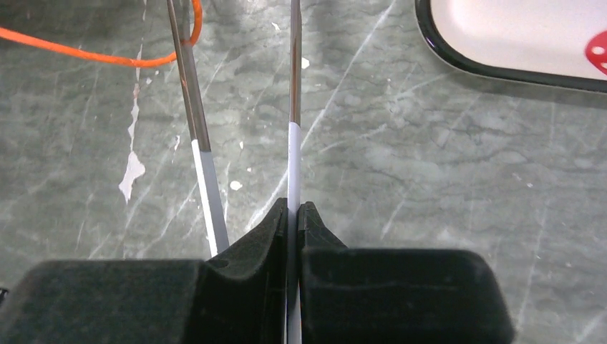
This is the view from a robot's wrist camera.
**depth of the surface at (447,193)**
19.7 centimeters

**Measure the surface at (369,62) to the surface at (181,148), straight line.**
14.2 centimeters

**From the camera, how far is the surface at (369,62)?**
19.4 centimeters

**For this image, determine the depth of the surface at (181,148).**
22.2 centimeters

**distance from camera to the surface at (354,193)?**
20.7 centimeters

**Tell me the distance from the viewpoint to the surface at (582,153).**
18.2 centimeters

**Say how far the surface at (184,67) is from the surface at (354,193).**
14.5 centimeters

